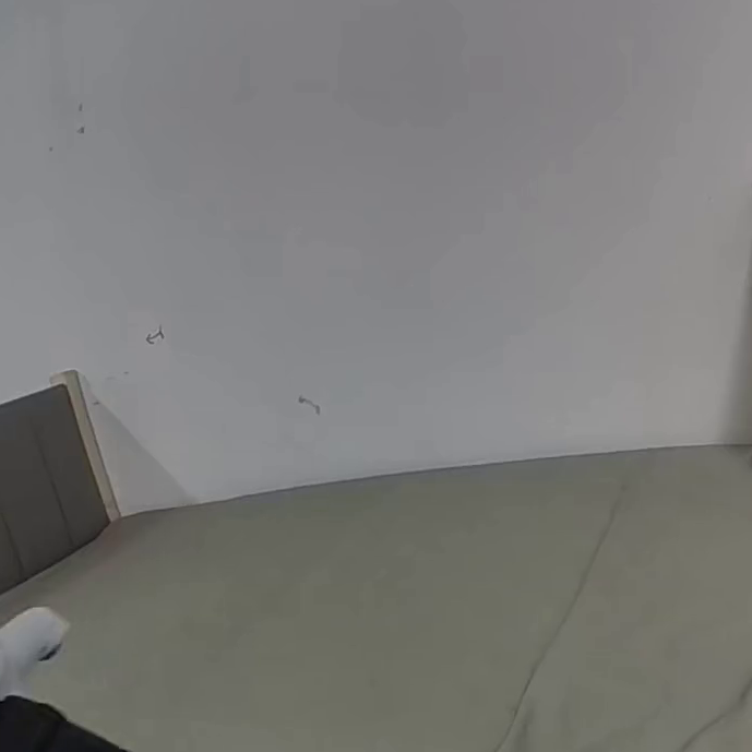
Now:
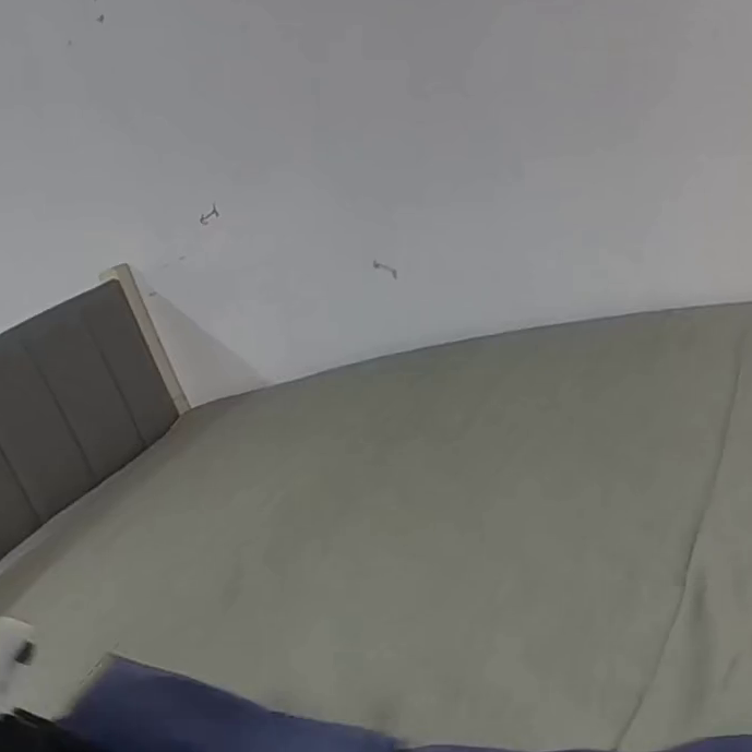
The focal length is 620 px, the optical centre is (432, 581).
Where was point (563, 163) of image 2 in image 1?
[478, 315]
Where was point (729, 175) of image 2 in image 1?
[630, 329]
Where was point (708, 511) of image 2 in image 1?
[553, 647]
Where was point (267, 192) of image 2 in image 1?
[210, 320]
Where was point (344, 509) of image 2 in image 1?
[239, 629]
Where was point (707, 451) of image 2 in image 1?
[566, 592]
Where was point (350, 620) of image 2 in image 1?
[227, 728]
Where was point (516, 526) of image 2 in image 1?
[382, 655]
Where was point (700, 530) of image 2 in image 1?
[541, 664]
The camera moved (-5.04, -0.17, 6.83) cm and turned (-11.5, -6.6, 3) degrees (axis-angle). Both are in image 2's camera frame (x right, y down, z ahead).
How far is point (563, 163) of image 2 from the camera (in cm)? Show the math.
Same point in image 1: (478, 315)
Lens distortion: too large to triangulate
Depth ≈ 88.1 cm
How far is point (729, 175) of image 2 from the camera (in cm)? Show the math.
Same point in image 1: (630, 329)
Lens distortion: too large to triangulate
Depth ≈ 81.0 cm
